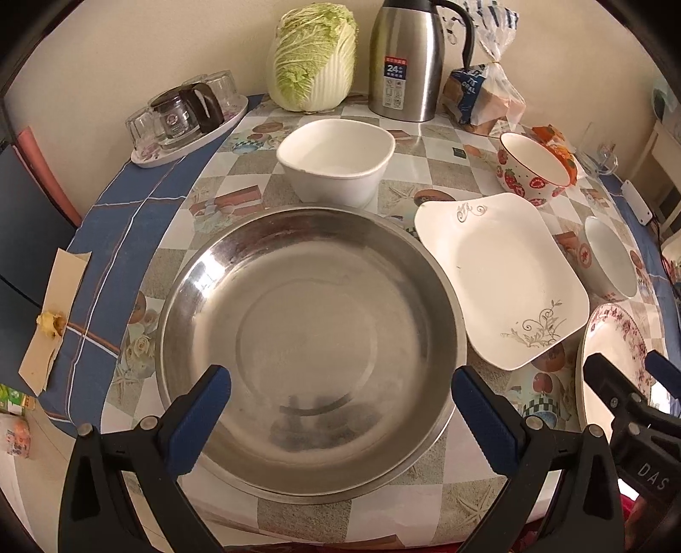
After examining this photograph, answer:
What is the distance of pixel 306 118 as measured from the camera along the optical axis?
368 mm

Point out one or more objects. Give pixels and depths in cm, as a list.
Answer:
- large steel plate (306, 340): 20.1 cm

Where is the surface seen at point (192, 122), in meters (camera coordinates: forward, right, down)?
(0.331, -0.257, -0.297)

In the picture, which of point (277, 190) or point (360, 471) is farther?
point (277, 190)

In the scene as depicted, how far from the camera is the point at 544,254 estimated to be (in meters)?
0.217

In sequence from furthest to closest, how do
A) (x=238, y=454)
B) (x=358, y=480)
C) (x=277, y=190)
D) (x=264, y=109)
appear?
(x=264, y=109) > (x=277, y=190) > (x=238, y=454) > (x=358, y=480)

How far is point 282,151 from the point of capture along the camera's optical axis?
224 mm

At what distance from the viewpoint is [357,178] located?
0.202 meters

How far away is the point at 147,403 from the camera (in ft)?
0.568

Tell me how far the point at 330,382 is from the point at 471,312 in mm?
126

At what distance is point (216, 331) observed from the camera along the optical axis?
8.08 inches

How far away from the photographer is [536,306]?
20.0 cm

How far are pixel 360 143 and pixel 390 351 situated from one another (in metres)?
0.223

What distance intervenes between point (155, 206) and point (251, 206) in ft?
0.533

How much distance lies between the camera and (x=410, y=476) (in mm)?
149

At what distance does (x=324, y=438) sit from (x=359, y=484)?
4.8cm

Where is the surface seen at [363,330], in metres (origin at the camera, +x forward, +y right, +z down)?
(0.204, 0.019, 0.030)

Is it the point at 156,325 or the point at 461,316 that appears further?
the point at 156,325
